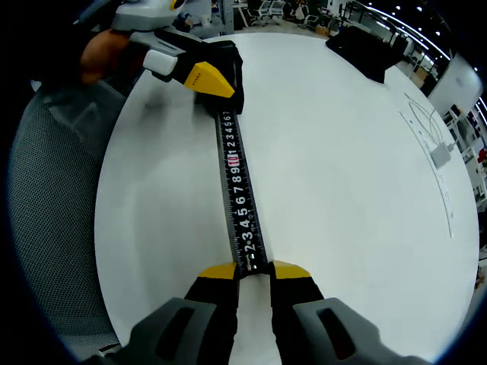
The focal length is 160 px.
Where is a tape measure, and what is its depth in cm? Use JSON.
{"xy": [242, 217], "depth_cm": 12.6}
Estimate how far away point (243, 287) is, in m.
0.12
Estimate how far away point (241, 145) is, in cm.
15.7
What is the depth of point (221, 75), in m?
0.13
